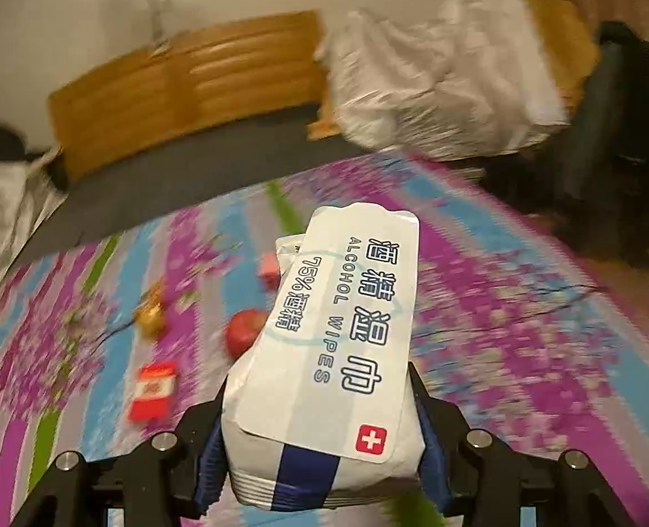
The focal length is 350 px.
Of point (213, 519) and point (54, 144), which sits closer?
point (213, 519)

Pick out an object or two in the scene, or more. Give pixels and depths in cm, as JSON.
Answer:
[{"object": "floral bedsheet", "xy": [517, 325], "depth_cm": 39.4}]

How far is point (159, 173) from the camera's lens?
117.5cm

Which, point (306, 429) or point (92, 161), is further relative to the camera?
point (92, 161)

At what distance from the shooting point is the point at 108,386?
406 millimetres

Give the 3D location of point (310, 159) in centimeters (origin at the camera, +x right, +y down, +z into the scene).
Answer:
(-4.1, -31.7, 102.0)

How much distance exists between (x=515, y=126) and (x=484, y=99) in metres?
0.167

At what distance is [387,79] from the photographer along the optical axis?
1196 millimetres

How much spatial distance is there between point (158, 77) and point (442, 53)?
1336 millimetres

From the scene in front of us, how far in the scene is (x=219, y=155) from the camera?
46.87 inches

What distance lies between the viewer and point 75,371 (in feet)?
1.436

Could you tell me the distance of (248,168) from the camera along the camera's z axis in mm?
1035

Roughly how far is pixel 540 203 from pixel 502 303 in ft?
4.860

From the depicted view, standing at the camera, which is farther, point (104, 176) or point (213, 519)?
point (104, 176)

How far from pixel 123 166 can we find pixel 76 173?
1.351 ft

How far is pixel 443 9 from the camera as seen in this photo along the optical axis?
1.417m

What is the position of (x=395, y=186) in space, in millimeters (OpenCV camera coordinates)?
(166, -183, 789)

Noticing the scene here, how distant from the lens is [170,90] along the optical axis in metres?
1.451
